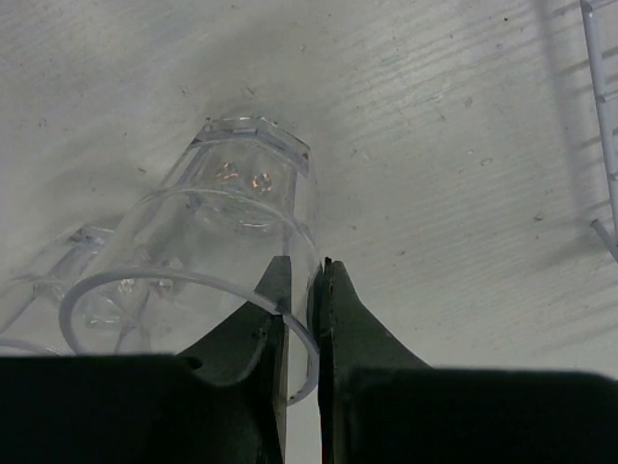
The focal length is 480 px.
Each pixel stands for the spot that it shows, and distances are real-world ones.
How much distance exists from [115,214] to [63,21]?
70mm

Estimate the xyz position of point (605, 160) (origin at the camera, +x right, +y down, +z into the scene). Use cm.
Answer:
(11.5, -2.7, 17.7)

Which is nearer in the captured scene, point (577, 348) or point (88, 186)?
point (88, 186)

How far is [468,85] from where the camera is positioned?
0.162 m

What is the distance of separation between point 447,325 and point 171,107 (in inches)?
5.91

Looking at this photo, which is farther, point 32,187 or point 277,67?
point 32,187

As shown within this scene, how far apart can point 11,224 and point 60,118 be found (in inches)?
2.02

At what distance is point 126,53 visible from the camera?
15.6 cm

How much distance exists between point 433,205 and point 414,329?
0.065 metres

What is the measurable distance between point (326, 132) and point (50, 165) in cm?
10.1

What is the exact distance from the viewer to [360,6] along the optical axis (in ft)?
0.490

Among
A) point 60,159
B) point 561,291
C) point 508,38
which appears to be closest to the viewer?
point 508,38

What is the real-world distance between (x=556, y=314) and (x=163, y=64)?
0.197 m

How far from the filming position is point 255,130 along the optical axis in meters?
0.169

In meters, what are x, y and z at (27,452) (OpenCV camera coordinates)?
(-0.020, 0.016, 0.035)

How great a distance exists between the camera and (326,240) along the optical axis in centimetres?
19.5

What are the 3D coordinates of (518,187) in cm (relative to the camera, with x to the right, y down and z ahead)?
(8.2, -1.7, 18.3)

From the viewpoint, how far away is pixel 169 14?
15.1 centimetres

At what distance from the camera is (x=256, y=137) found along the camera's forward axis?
0.549ft

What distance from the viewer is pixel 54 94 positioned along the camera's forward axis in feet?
0.536

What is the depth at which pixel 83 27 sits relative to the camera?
0.500ft

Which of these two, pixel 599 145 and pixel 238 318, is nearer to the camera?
pixel 238 318

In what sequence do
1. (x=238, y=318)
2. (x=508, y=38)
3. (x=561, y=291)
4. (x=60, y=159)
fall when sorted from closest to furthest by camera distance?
(x=238, y=318) → (x=508, y=38) → (x=60, y=159) → (x=561, y=291)
